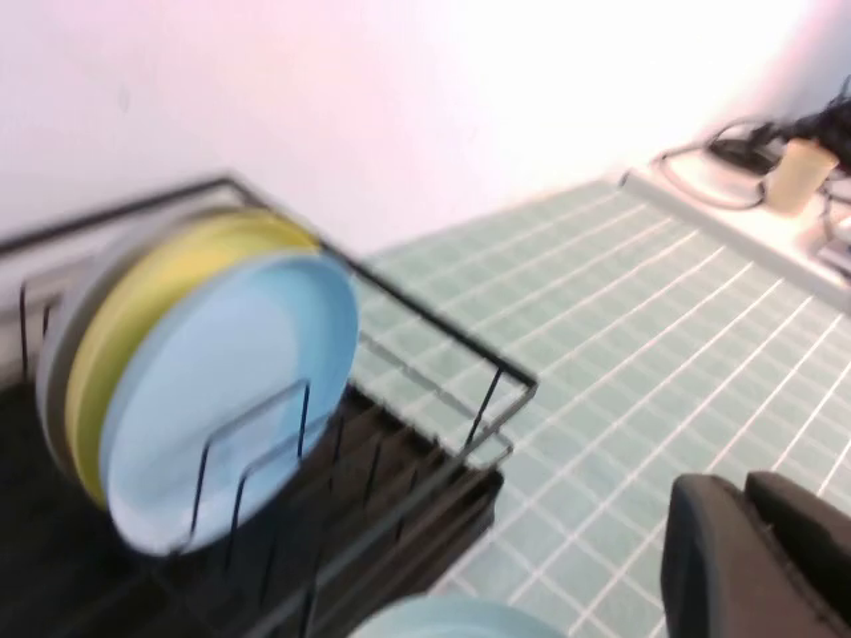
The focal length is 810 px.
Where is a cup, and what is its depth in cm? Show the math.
Position in the image: (798, 174)
Endpoints: (778, 166), (817, 192)
Span in pixels = √((817 - 778)² + (192 - 166)²) = 47 px
Actual span ≈ 7.1 cm
Distance = focal length · actual span / span in pixels = 810 · 7.1 / 47 = 122.4 cm
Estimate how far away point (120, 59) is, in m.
0.528
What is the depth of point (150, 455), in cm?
44.3
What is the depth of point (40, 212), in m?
0.547
